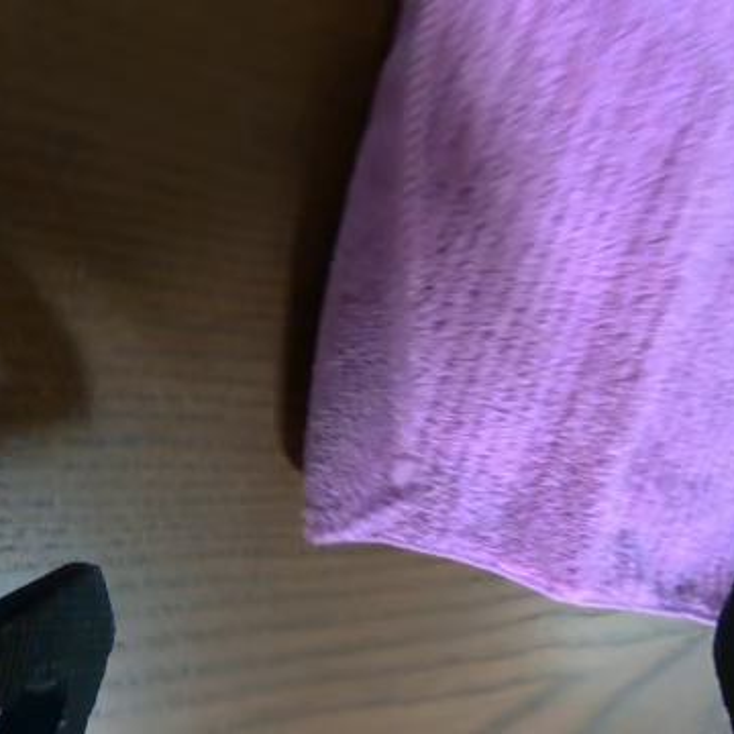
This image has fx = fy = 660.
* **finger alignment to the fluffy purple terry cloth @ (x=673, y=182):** 8 cm right and 4 cm up
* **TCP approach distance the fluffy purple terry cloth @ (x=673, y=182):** 13 cm
